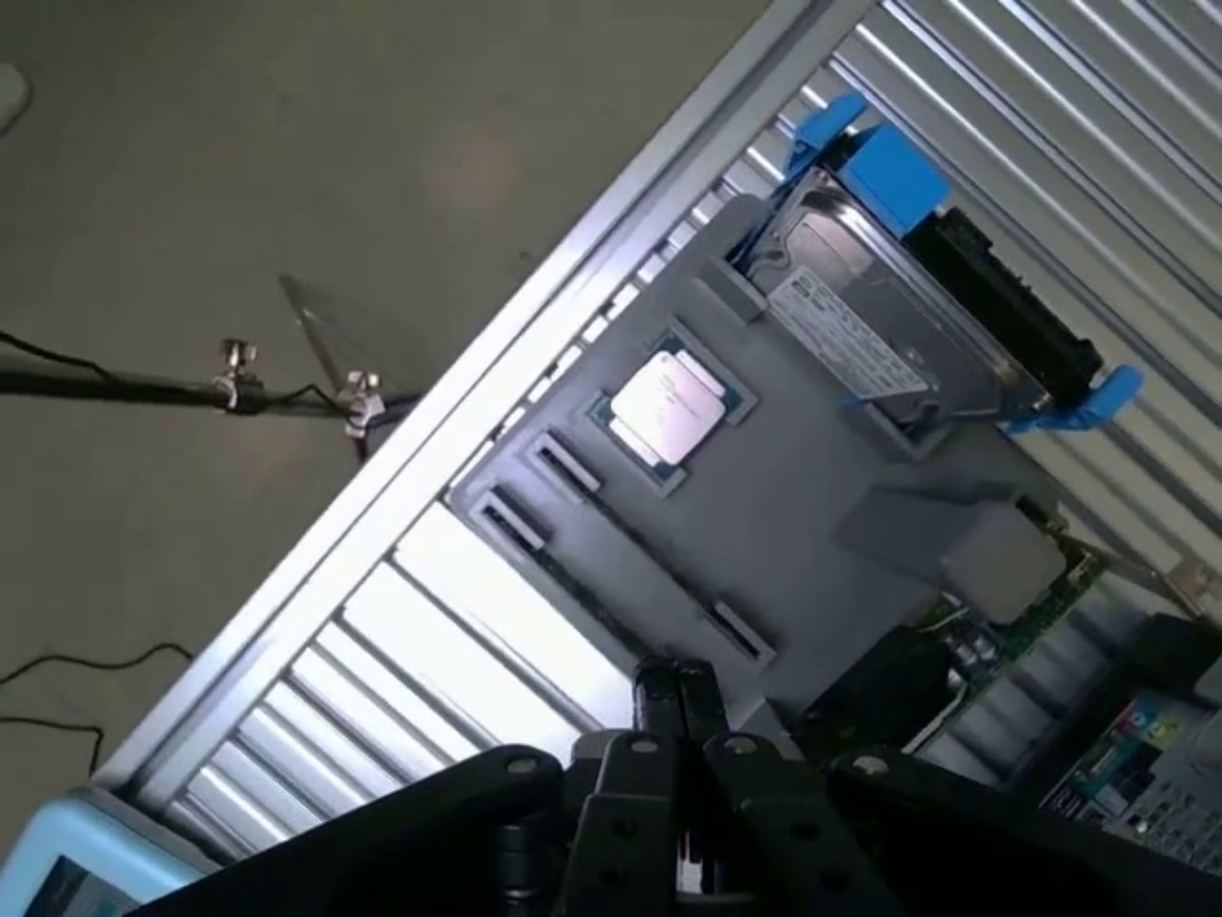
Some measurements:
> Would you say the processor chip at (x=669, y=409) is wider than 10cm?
no
